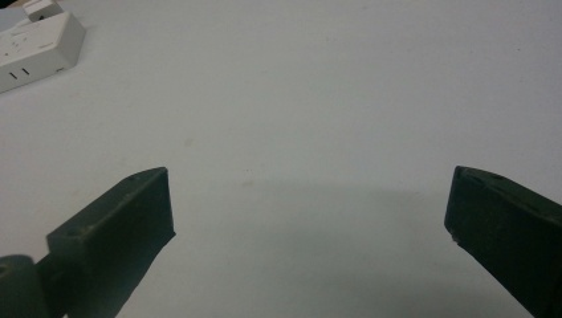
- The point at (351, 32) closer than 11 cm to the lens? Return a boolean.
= false
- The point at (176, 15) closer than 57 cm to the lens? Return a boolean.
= true
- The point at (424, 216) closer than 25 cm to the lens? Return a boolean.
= true
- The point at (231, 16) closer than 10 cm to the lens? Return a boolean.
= false
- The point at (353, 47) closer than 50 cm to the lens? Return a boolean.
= true
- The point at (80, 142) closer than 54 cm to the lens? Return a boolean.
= true
